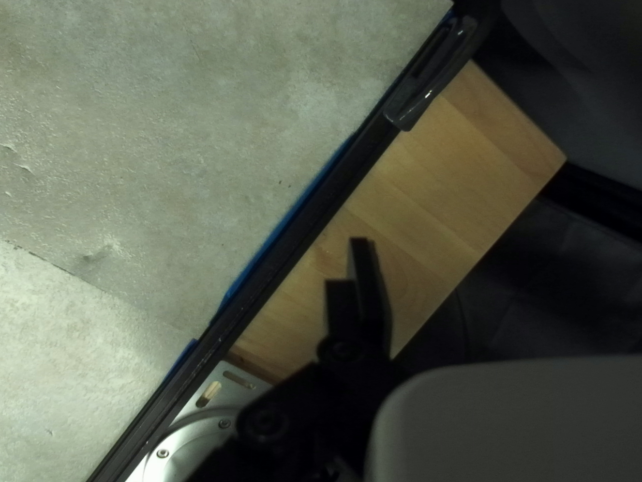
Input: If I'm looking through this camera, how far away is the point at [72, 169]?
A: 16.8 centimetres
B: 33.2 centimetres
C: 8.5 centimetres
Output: B: 33.2 centimetres
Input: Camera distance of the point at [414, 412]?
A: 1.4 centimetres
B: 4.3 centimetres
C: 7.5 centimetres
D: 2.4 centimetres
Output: C: 7.5 centimetres
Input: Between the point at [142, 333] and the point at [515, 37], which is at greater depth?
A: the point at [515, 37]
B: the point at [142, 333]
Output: B: the point at [142, 333]
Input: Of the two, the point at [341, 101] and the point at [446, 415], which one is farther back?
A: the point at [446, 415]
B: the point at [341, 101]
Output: B: the point at [341, 101]
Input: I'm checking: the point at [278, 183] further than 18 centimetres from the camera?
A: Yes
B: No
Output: A: Yes
